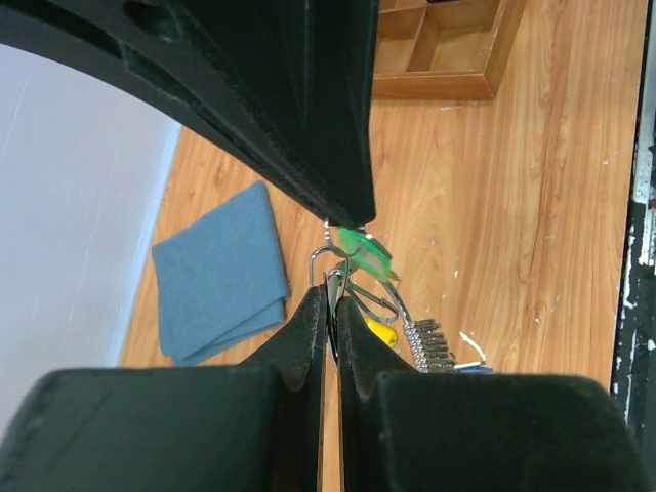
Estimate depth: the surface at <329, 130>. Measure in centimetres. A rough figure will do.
11

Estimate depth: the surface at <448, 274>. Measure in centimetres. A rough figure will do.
41

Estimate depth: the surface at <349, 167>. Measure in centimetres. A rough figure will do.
12

